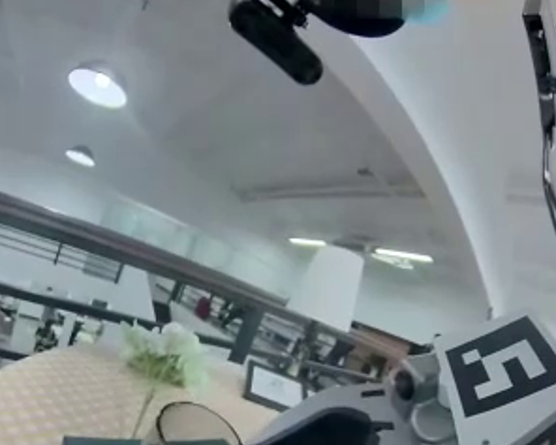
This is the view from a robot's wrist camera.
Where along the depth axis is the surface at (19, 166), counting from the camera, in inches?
135.7
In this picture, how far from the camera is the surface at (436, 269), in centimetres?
513.8
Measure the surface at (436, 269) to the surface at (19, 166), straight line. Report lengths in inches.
288.1
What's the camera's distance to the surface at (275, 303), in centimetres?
102.0
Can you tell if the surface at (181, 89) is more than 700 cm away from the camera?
no
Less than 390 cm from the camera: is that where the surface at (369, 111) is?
yes
